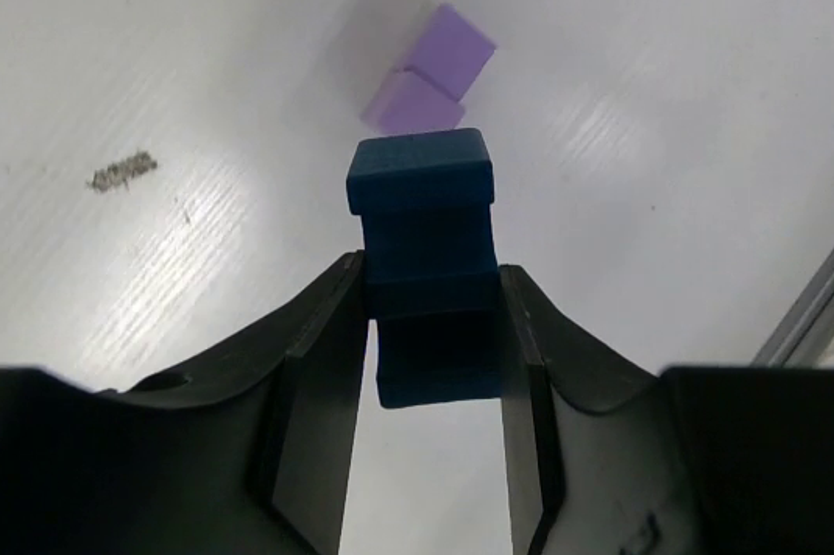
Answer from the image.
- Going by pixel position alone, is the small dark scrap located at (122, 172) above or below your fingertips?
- Above.
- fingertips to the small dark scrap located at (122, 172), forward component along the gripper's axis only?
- 11.2 cm.
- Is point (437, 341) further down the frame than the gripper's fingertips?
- Yes.
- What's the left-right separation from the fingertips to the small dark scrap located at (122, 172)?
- Left: 15.4 cm.
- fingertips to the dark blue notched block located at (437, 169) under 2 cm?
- No.
